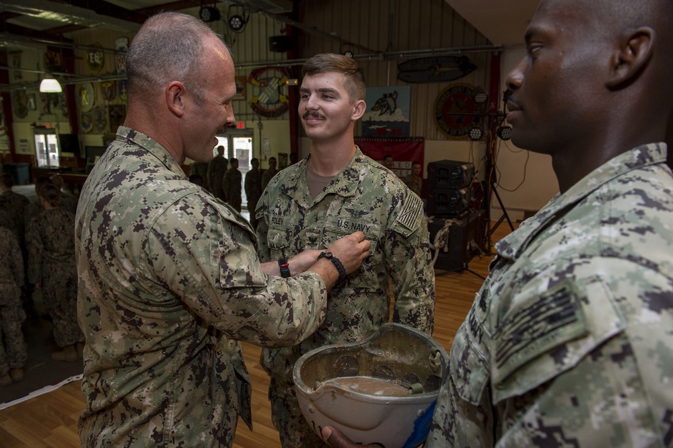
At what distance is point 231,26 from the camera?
314 inches

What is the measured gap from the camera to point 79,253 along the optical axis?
1204mm

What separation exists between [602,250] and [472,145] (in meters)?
9.30

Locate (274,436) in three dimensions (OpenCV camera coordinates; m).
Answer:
(-0.39, 1.34, 2.74)

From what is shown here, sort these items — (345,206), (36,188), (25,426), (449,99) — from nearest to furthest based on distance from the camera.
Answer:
(345,206) → (25,426) → (36,188) → (449,99)

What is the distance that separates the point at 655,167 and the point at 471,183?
595 cm

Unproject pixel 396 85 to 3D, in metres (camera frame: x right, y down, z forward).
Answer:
(1.38, -3.17, 9.97)

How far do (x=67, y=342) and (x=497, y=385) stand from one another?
13.9 ft

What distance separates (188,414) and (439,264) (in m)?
5.31

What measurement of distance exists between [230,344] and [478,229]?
628 cm

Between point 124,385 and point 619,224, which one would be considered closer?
point 619,224

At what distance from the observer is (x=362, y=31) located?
1016cm

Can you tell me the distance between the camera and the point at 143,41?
1212mm

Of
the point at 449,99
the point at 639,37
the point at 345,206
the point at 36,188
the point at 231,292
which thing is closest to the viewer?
the point at 639,37

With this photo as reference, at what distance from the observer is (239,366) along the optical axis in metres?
1.47

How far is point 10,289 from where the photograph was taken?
356 cm

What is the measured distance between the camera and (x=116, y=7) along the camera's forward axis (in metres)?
9.94

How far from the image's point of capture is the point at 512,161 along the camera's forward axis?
9.25 m

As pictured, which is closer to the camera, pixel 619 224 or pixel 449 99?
pixel 619 224

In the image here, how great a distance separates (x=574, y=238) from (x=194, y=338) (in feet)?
3.40

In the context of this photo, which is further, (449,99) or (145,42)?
(449,99)

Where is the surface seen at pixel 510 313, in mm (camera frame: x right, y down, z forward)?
(249, 127, 621)

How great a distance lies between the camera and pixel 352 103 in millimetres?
1848
